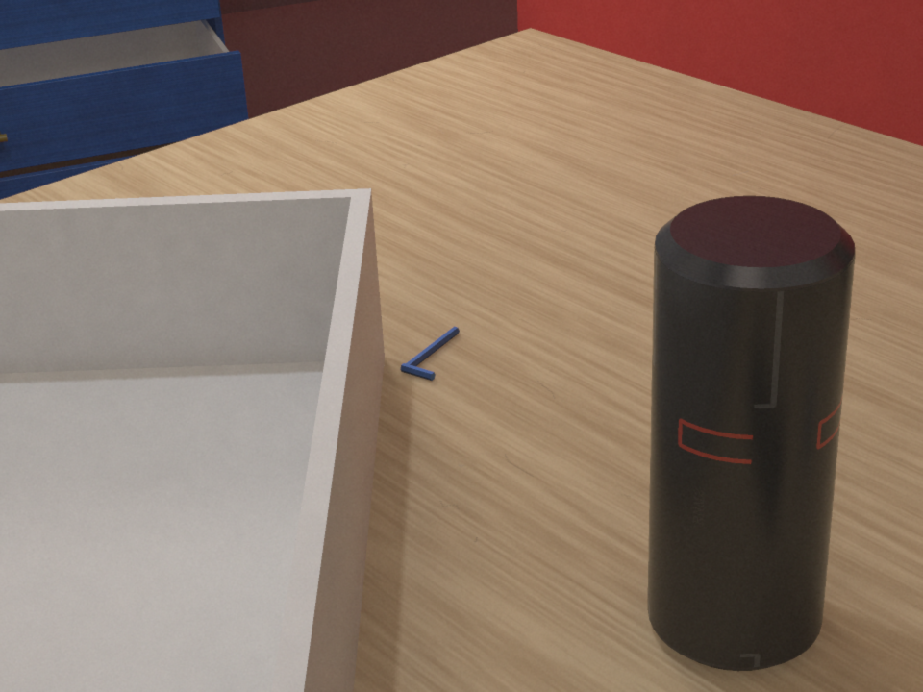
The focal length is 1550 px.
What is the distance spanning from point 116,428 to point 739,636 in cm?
26.0

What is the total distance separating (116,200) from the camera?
598mm

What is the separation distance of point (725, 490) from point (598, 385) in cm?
18.4

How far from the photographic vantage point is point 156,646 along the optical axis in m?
0.476

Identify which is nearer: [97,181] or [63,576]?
[63,576]

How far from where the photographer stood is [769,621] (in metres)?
0.445

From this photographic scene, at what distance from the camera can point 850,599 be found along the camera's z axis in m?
0.486

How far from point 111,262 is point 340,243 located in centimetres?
9.1

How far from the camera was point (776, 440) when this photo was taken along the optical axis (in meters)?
0.415

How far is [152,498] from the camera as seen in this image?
0.547 metres

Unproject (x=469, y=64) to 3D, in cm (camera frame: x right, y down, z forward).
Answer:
(0.5, -17.2, 94.3)

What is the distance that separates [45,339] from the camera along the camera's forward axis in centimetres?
62.2

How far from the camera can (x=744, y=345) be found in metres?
0.401

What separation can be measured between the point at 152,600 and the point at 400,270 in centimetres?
24.7

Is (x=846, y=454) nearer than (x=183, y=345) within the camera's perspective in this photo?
Yes

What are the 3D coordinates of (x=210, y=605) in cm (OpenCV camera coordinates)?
(-8.0, 8.3, 49.3)
